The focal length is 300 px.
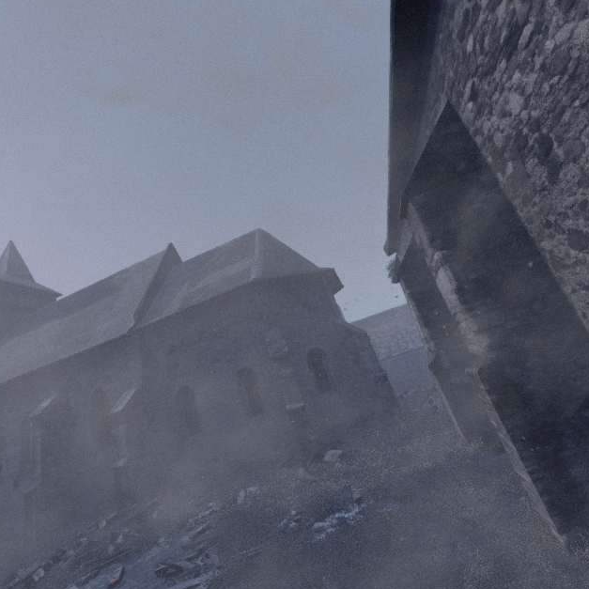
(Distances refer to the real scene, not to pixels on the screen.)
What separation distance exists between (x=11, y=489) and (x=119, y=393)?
6.93m

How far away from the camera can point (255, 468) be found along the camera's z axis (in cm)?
1122

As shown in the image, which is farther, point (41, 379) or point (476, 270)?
point (41, 379)

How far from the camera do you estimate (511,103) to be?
3242mm

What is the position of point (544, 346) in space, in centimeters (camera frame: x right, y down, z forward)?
(293, 61, 355)

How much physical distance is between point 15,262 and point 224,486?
25.0m

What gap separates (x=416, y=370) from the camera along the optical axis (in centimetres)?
3482

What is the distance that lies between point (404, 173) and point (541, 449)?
6373mm

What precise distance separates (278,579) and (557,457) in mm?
4217

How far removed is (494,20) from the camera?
3029 mm

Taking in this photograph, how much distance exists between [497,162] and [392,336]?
3657 centimetres

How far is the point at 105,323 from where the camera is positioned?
15.1 m

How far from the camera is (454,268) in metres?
3.97

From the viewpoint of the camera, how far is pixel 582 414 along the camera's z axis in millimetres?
3330

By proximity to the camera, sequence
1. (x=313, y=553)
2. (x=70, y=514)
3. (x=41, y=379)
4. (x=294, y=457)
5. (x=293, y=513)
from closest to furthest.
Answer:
(x=313, y=553) < (x=293, y=513) < (x=294, y=457) < (x=70, y=514) < (x=41, y=379)

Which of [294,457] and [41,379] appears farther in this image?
[41,379]

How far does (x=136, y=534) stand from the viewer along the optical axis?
8.41 m

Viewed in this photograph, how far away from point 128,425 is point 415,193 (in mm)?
12603

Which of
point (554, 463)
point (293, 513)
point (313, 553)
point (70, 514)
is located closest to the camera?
point (554, 463)

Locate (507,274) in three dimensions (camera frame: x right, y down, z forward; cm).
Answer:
(267, -25, 379)

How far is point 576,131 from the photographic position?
263cm

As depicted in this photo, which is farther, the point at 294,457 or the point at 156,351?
the point at 156,351

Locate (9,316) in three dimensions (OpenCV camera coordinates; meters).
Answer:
(-19.80, 1.51, 20.73)
